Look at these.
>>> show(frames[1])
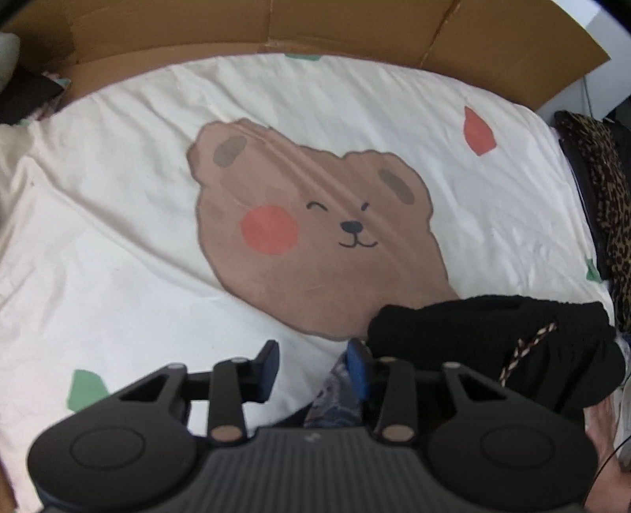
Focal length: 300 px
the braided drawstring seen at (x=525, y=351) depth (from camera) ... 6.7in
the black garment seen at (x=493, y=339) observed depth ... 6.7in
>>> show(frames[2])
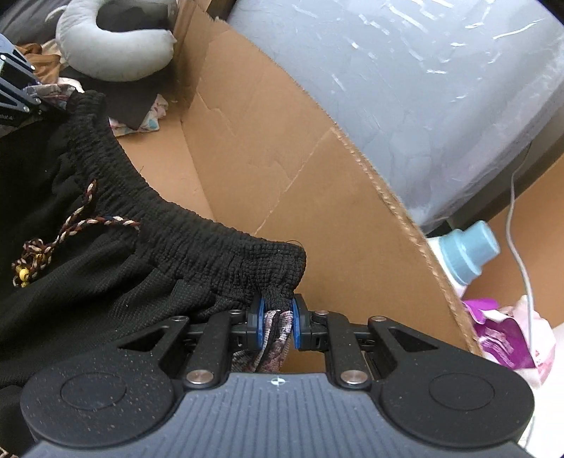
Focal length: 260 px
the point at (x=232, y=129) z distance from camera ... 10.7in
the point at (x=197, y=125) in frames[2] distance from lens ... 14.0in
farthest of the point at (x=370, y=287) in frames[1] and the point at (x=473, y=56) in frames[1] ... the point at (x=473, y=56) in frames[1]
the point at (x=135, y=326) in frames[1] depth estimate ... 6.3in
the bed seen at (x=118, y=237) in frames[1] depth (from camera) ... 6.6in
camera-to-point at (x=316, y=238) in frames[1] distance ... 7.8in
